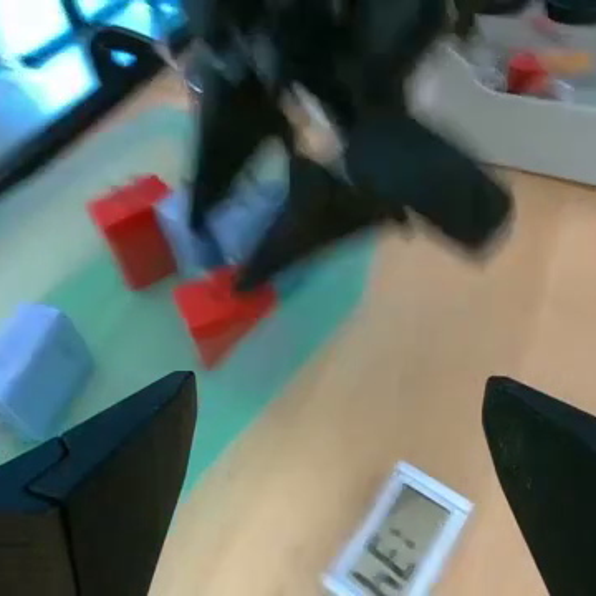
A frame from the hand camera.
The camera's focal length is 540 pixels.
Prompt: Centring the pale blue block at (x=27, y=374) horizontally in the frame: does it need to travel right or left?
Response: right

Prompt: Would moving the gripper ahead by 9 centimetres leave its fingertips short of the pale blue block at (x=27, y=374)? Answer yes or no.
Response: yes

